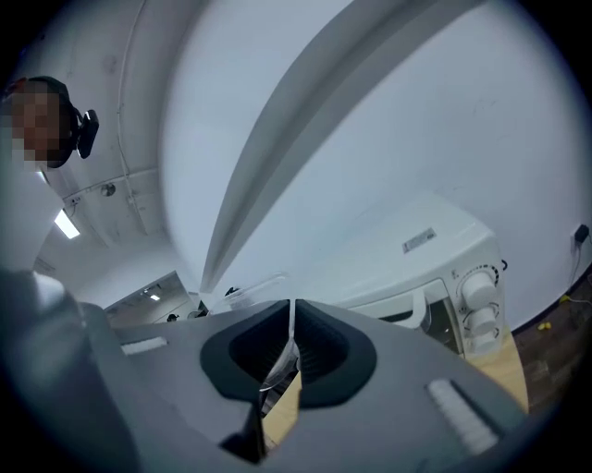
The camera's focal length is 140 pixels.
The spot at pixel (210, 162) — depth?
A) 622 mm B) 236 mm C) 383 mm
A
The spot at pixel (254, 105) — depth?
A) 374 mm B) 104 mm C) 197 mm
A
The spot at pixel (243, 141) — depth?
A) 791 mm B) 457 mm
B
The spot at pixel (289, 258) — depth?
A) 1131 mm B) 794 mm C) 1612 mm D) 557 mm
B
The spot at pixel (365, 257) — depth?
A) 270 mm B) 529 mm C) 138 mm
B
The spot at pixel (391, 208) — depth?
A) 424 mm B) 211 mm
A
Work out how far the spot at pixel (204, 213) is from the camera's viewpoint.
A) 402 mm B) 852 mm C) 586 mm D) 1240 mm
B
